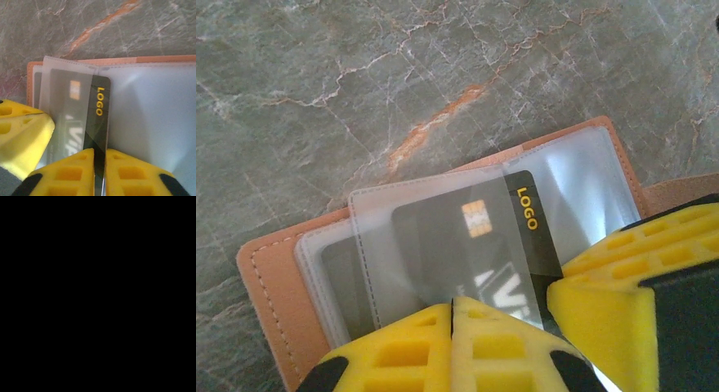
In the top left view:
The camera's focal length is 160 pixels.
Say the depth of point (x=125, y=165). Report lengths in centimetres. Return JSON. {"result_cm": 7.1}
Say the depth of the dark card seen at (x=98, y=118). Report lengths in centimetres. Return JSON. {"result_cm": 9.6}
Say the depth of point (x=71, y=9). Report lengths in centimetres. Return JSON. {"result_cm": 10.6}
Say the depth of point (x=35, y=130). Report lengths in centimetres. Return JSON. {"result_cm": 9.8}
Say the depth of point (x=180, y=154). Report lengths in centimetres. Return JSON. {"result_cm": 7.2}
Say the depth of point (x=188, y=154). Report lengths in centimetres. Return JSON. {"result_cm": 7.0}
